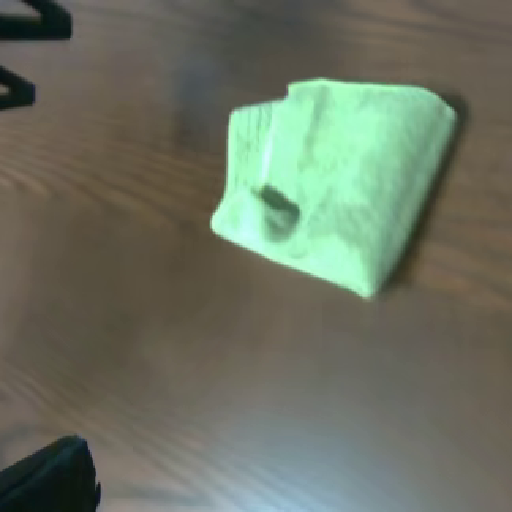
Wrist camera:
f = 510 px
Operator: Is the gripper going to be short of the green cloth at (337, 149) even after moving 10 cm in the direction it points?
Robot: yep
